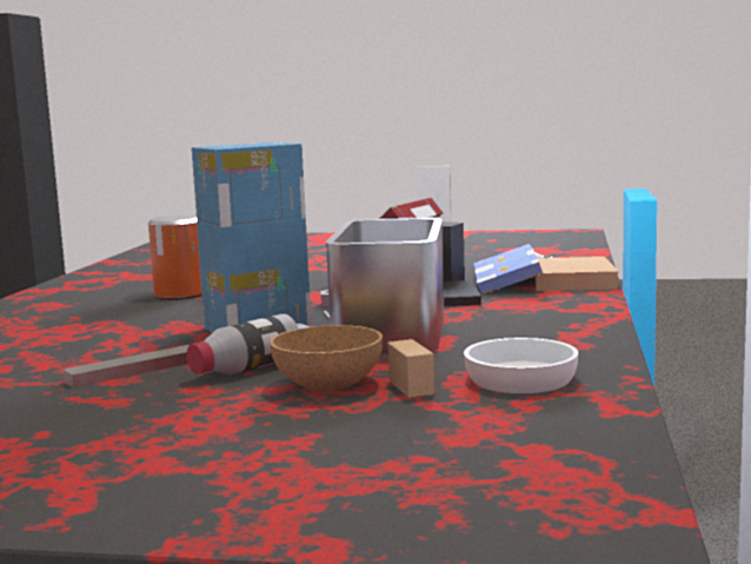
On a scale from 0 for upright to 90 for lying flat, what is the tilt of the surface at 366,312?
roughly 0°
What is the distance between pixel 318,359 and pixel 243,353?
roughly 11 centimeters
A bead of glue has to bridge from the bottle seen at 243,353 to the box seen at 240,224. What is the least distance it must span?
roughly 9 centimeters
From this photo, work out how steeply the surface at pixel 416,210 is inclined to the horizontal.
roughly 49°
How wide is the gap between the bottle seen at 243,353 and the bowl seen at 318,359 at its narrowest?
roughly 3 centimeters
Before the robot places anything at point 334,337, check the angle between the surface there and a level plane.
roughly 79°
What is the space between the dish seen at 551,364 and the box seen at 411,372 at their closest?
roughly 4 centimeters
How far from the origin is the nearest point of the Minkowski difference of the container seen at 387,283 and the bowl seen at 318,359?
roughly 6 centimeters
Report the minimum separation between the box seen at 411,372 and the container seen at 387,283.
roughly 10 centimeters
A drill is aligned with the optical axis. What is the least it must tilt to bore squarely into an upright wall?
roughly 11°
